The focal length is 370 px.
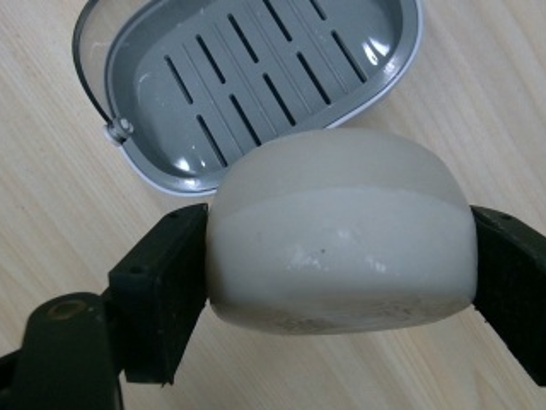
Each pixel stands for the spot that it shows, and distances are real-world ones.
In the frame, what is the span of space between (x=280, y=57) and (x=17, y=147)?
0.14m

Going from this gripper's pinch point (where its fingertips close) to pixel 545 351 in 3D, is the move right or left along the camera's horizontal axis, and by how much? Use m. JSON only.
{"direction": "right", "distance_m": 0.034}

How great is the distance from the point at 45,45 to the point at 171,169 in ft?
0.29

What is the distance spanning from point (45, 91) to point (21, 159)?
38 millimetres

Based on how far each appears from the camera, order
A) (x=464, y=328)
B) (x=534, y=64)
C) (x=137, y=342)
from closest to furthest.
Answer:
(x=137, y=342)
(x=534, y=64)
(x=464, y=328)

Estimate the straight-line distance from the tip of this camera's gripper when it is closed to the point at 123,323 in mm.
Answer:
63

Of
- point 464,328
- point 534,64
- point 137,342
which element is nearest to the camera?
point 137,342

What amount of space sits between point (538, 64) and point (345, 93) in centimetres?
9.9

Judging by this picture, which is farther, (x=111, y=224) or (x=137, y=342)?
(x=111, y=224)

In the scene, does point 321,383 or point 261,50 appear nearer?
point 261,50

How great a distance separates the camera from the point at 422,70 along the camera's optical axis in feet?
0.59

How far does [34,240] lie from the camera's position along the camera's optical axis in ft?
0.69

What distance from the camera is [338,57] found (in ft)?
0.57

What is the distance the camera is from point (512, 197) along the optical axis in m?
0.19

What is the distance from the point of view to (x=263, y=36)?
0.18 meters

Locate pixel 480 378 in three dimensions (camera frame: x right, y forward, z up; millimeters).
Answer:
(119, 203, -100)

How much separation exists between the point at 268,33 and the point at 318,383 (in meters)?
0.19

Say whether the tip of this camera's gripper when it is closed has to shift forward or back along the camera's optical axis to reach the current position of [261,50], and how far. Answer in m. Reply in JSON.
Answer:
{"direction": "forward", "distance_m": 0.067}

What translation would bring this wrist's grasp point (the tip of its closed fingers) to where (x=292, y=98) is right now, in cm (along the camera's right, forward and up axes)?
(-0.8, 6.9, 5.8)

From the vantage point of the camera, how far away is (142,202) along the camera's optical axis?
202 mm

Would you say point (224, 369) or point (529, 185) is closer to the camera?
point (529, 185)

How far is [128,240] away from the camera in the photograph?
206mm

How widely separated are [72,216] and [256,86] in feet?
0.40

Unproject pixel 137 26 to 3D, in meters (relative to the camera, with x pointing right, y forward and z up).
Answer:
(-0.064, 0.179, 0.084)

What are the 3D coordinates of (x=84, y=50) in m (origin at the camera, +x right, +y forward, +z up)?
(-0.094, 0.192, 0.077)

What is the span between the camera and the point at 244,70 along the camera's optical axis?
181 mm

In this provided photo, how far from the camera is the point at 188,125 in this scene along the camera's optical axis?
0.19 m
